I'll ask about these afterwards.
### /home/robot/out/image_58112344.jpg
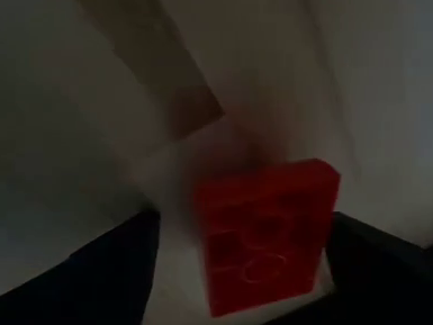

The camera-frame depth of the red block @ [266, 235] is 3.5 inches.
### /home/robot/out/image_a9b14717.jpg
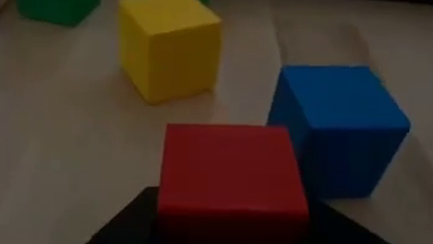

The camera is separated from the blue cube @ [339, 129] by 4.0 inches.
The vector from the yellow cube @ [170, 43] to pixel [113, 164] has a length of 1.8 inches.
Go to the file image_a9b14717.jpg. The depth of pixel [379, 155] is 4.3 inches.
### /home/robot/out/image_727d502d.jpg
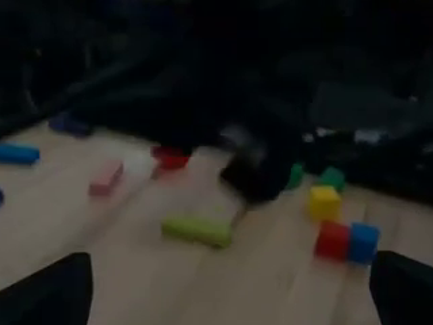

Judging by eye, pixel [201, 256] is 18.2 inches from the camera.
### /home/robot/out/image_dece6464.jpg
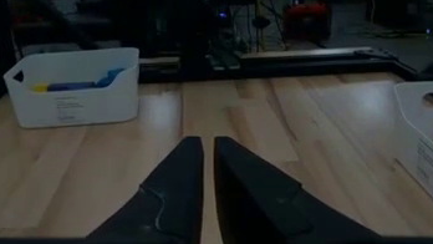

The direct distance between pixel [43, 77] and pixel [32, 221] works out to 13.8 inches.
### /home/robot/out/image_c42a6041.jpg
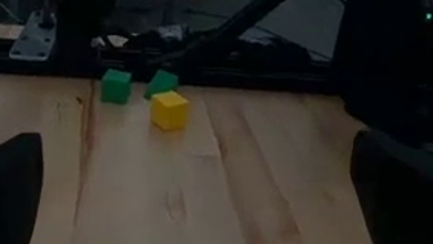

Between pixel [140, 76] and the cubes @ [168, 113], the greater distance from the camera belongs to pixel [140, 76].
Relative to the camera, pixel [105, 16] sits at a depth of 24.0 inches.
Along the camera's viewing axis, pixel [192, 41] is 28.8 inches out.
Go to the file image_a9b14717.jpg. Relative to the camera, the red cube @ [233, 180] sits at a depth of 3.4 inches.
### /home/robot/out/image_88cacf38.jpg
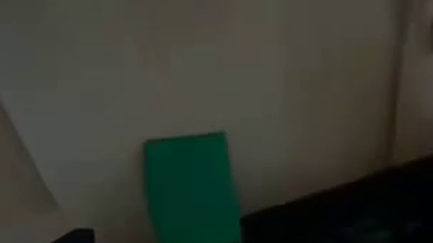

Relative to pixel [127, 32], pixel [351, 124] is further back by 1.8 inches.
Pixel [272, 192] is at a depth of 7.7 inches.
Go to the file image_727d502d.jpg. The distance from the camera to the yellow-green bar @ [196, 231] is 19.0 inches.
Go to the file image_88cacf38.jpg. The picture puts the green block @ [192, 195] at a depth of 6.5 inches.
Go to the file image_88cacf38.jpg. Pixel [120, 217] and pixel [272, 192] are 2.5 inches apart.
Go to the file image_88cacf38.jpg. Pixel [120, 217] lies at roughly 7.1 inches from the camera.
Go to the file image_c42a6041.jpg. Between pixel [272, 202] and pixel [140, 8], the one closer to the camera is pixel [272, 202].
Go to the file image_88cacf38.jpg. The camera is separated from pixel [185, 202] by 6.5 inches.
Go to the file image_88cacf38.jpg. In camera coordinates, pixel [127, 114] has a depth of 6.2 inches.
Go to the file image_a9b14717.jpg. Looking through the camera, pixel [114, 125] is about 5.4 inches away.
